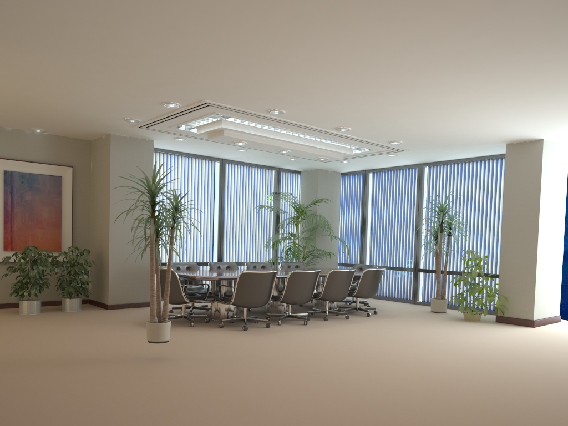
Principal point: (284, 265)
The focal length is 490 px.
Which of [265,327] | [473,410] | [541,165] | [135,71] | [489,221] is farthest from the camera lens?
[489,221]

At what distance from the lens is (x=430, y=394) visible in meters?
4.20

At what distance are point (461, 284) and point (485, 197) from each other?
5.86 ft

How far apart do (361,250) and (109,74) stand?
7655mm

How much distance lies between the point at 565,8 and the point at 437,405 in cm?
314

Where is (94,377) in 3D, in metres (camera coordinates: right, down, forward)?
(-1.71, 1.01, 4.42)

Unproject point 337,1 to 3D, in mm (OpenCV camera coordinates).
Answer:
(391, -1928, 3577)

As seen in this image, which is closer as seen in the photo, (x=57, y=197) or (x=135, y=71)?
(x=135, y=71)

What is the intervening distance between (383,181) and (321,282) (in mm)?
3584

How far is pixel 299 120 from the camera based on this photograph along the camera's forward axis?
23.3ft

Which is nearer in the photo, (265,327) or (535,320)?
(265,327)

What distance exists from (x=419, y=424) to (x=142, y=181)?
3.30 m

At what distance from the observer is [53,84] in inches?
227

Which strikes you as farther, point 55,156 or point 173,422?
point 55,156

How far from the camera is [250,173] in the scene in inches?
445

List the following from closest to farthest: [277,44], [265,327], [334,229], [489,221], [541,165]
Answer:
[277,44]
[265,327]
[541,165]
[489,221]
[334,229]

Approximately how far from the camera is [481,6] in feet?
11.8

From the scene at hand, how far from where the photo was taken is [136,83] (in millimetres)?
5625

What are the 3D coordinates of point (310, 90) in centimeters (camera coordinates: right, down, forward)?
(31, -203, 570)

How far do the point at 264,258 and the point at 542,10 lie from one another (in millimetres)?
8629

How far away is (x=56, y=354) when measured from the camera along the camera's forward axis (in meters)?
5.21

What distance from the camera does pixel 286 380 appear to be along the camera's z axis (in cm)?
451

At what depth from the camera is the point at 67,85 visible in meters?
5.77
